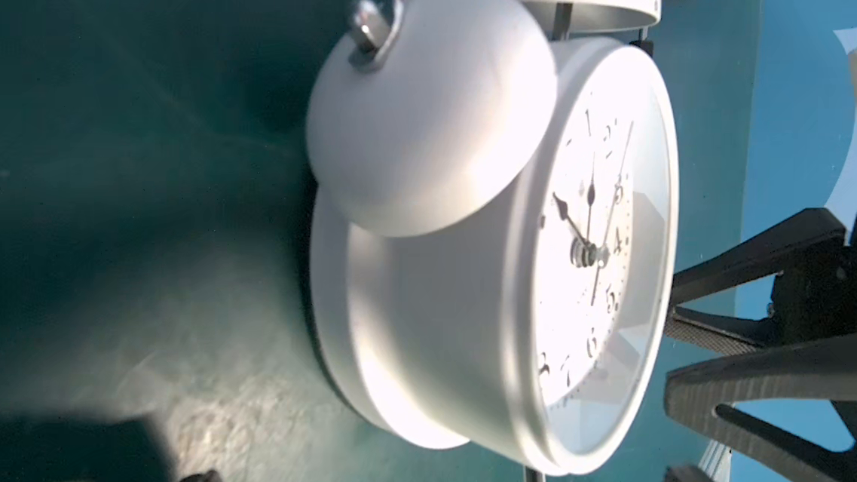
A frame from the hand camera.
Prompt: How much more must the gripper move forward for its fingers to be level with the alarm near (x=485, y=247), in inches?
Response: 0.4

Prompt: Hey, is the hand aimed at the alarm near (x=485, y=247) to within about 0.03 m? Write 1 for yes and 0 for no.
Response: 0

